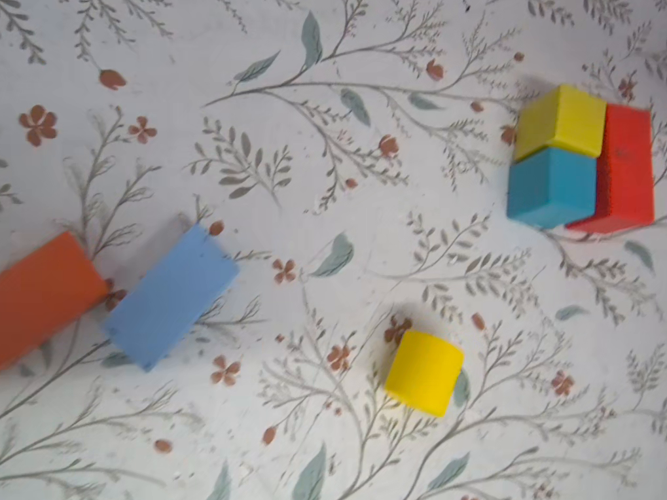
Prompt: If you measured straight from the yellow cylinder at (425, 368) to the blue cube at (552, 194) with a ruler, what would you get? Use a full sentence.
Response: From the yellow cylinder at (425, 368) to the blue cube at (552, 194) it is 11.0 cm.

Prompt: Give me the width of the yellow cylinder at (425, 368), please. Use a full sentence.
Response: The physical width of the yellow cylinder at (425, 368) comes out to 3.0 cm.

